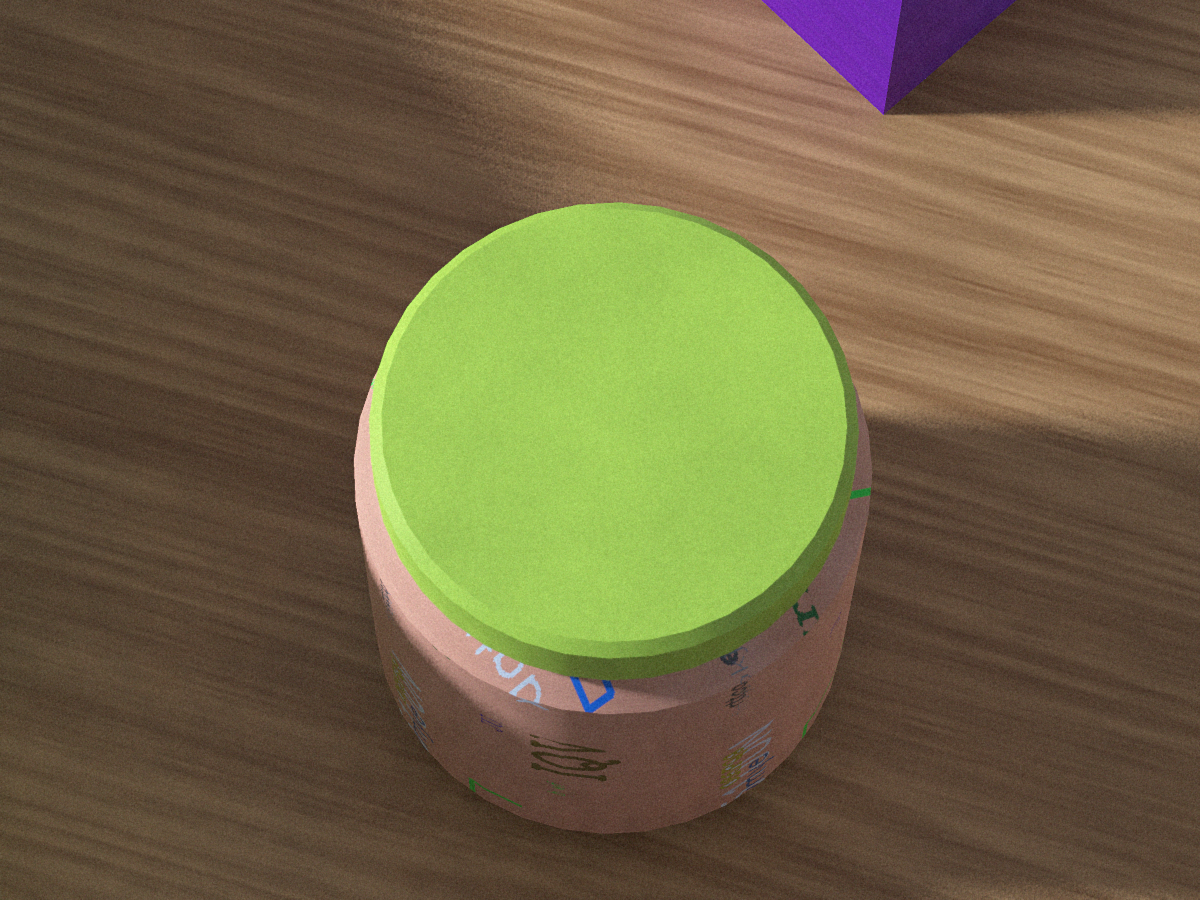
The vector from point column 774, row 728 to the jar at column 612, row 515 has a length of 69 mm.
Of point column 7, row 597 and point column 534, row 662, nearest the camera position is point column 534, row 662.
The estimated distance from point column 985, row 4 to point column 917, row 806 is 154 mm.
